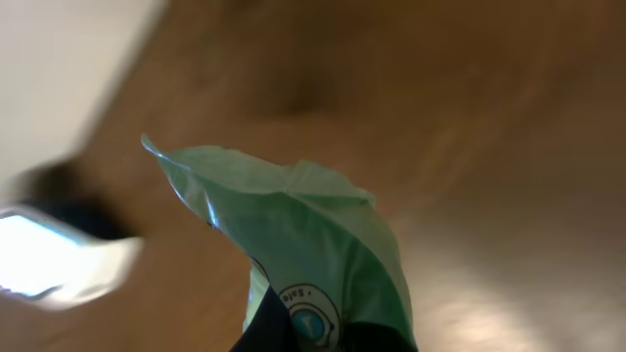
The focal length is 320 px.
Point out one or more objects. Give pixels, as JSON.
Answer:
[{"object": "packet", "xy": [294, 230]}]

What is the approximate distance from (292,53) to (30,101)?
0.268 m

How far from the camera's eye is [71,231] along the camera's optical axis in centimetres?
33.4

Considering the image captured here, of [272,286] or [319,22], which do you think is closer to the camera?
[272,286]

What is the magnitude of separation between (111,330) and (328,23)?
453 mm

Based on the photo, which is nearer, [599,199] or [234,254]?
[599,199]

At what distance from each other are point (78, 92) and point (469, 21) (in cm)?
40.7

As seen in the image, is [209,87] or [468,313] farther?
[209,87]

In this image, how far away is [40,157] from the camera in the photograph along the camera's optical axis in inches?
14.75

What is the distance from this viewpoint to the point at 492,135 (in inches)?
10.74

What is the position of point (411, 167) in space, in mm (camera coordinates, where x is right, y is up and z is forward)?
(93, 6, 293)

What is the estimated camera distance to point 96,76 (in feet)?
1.162

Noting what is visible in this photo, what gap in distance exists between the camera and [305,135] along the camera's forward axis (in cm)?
32.0

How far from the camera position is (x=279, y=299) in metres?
0.069

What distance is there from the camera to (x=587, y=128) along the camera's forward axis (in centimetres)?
25.3

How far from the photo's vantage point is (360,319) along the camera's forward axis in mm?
62

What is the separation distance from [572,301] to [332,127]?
25.6 centimetres

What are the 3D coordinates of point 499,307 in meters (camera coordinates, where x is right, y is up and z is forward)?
(0.169, -0.118, 0.280)
